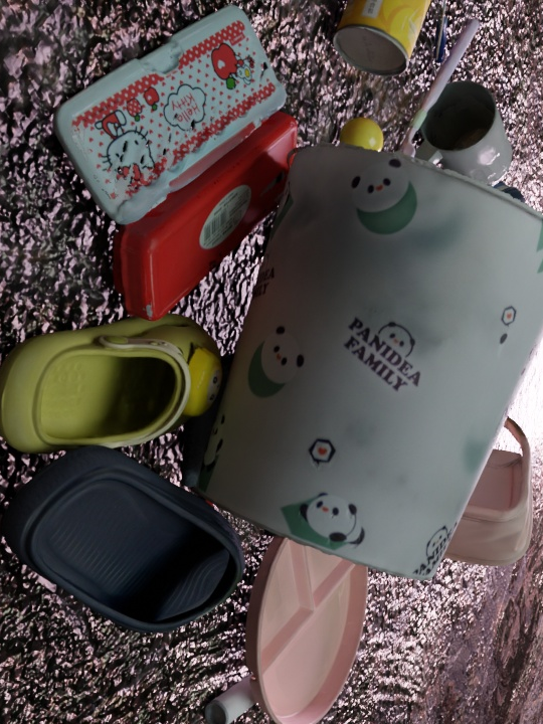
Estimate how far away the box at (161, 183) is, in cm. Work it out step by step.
Opposite edges: (121, 65), (221, 261)
Actual size ≈ 15.0 cm
Apparent size = sqrt((221 - 121)^2 + (261 - 65)^2) = 220 px
Focal length ≈ 920 px
Distance from the camera = focal length * actual size / apparent size = 920 * 15.0 / 220 = 62.7 cm
